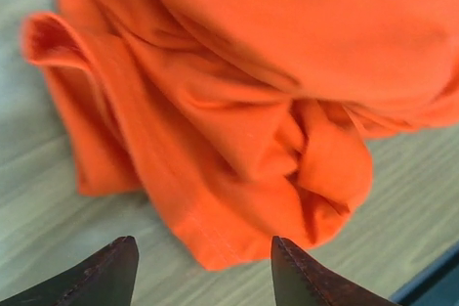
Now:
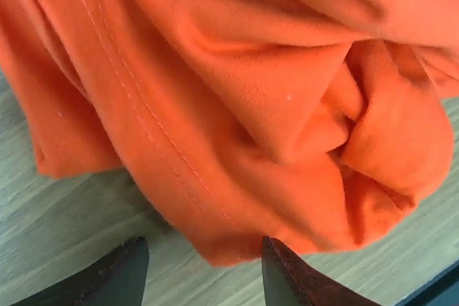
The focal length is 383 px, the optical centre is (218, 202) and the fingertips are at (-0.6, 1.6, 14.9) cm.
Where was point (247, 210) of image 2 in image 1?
[229, 222]
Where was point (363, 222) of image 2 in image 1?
[316, 227]
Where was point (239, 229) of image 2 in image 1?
[224, 237]
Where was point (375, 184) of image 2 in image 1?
[321, 198]
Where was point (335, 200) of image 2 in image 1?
[294, 211]
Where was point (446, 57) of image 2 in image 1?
[365, 108]
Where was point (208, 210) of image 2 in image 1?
[199, 221]
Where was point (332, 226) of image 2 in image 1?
[293, 230]
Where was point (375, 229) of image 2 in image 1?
[325, 232]
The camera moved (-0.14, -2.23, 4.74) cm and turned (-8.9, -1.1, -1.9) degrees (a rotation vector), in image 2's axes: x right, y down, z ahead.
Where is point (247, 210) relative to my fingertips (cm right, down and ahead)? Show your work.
Match in image 1: (229, 222)
Lens distortion: small
Corrected for the turn = (229, 222) rotated by (8.9, 1.1, 1.9) degrees = (237, 163)
Disparity in y = 163 - 210 = -47 px
Pixels from centre = 163 - 202 = -39 px
Depth = (focal length · move down - pixels from centre · move ahead) / disparity = (383 · (-2.23) - (-39) · 4.74) / (-47) = (-854.09 - (-184.86)) / (-47) = -669.23 / (-47) = 14.2 cm
Right of the camera = (x - centre x) · depth / focal length = (247 - 218) · 14.2 / 383 = 1.1 cm
Down from the camera = (y - centre y) · depth / focal length = (210 - 202) · 14.2 / 383 = 0.3 cm
From the fingertips = (right, down, depth) - fingertips = (1.1, 0.3, 14.2) - (-0.6, 1.6, 14.9) = (1.7, -1.3, -0.7) cm
Is that point where the fingertips would close? maybe
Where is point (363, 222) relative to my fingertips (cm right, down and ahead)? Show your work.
Match in image 1: (316, 227)
Lens distortion: small
Corrected for the turn = (316, 227) rotated by (8.9, 1.1, 1.9) degrees = (324, 171)
Disparity in y = 171 - 222 = -51 px
Pixels from centre = 171 - 202 = -31 px
Depth = (focal length · move down - pixels from centre · move ahead) / disparity = (383 · (-2.23) - (-31) · 4.74) / (-51) = (-854.09 - (-146.94)) / (-51) = -707.15 / (-51) = 13.9 cm
Right of the camera = (x - centre x) · depth / focal length = (363 - 218) · 13.9 / 383 = 5.3 cm
Down from the camera = (y - centre y) · depth / focal length = (222 - 202) · 13.9 / 383 = 0.7 cm
From the fingertips = (right, down, depth) - fingertips = (5.3, 0.7, 13.9) - (-0.6, 1.6, 14.9) = (5.9, -0.9, -1.0) cm
Is that point where the fingertips would close? no
